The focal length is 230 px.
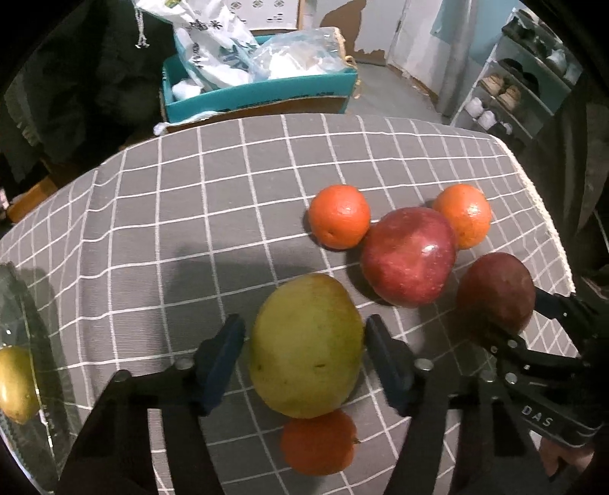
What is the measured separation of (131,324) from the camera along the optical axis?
120 millimetres

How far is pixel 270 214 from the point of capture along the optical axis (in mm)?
181

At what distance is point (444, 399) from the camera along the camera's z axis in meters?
0.052

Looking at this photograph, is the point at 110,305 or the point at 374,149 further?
the point at 374,149

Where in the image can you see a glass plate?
(27, 327)

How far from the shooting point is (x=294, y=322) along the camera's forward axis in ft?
0.310

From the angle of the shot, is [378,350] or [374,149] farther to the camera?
[374,149]

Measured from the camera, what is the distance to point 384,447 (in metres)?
0.117

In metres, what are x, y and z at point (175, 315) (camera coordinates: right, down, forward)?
(-0.084, 0.038, 0.135)

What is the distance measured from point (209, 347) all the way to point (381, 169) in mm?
215

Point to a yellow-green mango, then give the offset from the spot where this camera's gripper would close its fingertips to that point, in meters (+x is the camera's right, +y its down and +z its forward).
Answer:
[306, 344], offset (0.002, 0.000, -0.041)

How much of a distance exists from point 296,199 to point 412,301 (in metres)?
0.120

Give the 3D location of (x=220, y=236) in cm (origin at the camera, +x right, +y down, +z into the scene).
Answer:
(-6.1, -1.5, 16.5)

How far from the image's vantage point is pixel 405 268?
12.2 cm

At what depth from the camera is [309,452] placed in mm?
86

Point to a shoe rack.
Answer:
(525, 87)

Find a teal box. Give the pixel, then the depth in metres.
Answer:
(259, 91), 0.298 metres

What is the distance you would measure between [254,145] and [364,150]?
109mm

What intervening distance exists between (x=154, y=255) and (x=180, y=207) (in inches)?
1.75

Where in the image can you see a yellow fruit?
(15, 385)

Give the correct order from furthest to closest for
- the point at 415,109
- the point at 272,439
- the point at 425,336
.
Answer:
the point at 415,109 → the point at 425,336 → the point at 272,439

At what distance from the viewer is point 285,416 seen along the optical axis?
4.94 inches
